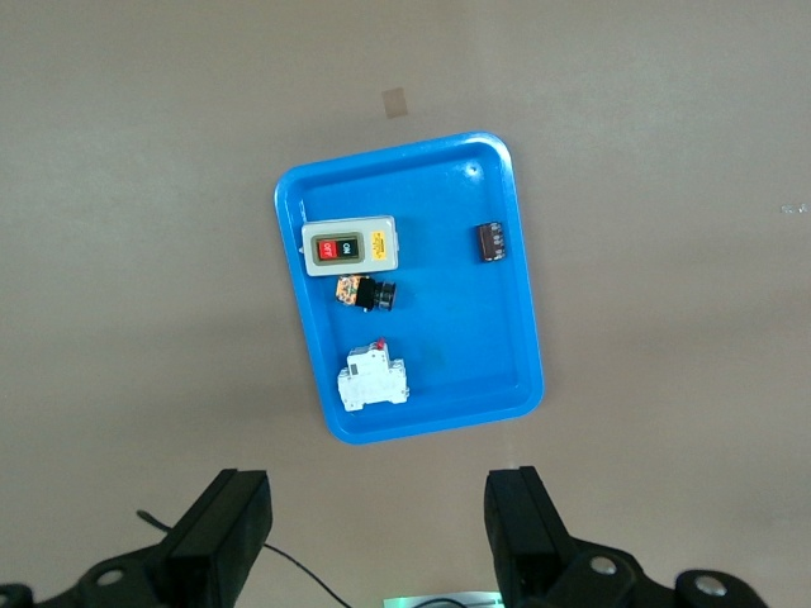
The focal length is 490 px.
The true width of the blue tray seen at (460, 322) is 26.1 cm.
The blue tray seen at (460, 322) appears at a camera distance of 59.4 cm.
